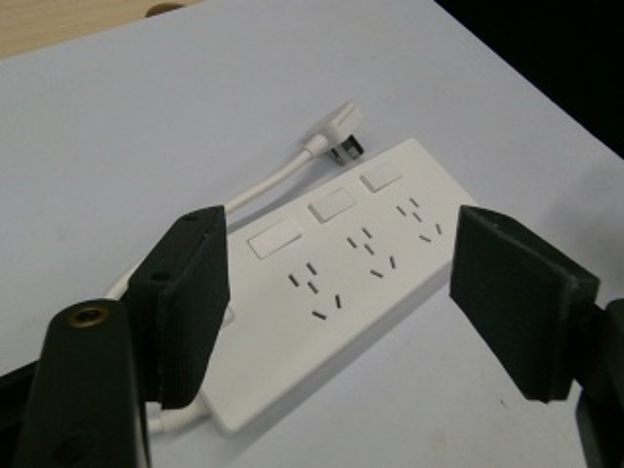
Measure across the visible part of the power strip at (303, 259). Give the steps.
Real size ≈ 8.3 cm
Edge pixels: (269, 215), (360, 331)
Apparent size = √((360 − 269)² + (331 − 215)²) = 147 px
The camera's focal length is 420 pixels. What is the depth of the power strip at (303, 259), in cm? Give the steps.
Distance from the camera = focal length × real size / apparent size = 420 × 8.3 / 147 = 23.7 cm
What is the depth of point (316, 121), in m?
0.325
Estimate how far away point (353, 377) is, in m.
0.240
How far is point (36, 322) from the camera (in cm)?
21.4
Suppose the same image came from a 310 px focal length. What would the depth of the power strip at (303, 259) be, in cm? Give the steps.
Distance from the camera = focal length × real size / apparent size = 310 × 8.3 / 147 = 17.5 cm
